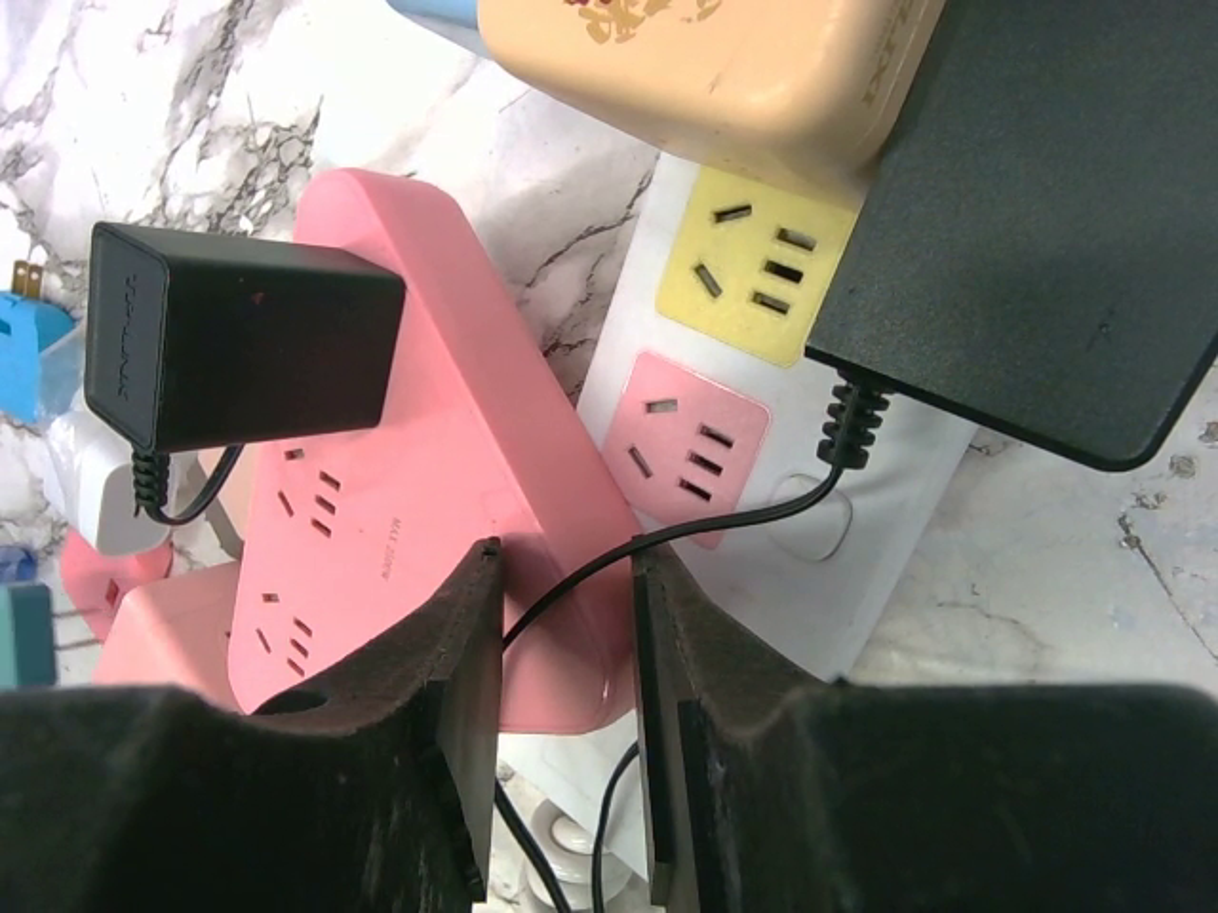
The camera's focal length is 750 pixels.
Q1. Please provide the camera-relative position of the socket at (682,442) as an (x, y, z) triple in inches, using the convention x right, y down, z forward.
A1. (0.6, -0.2, 6.1)

Q2. position of the white power strip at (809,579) wrt camera, x right, y down, z forward, units inches?
A2. (1.8, 1.1, 7.0)

Q3. Please state where the large black adapter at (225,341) is relative to the camera as three numbers (x, y, z) in inches, using axes x right, y down, z forward.
A3. (-2.6, -0.8, 4.9)

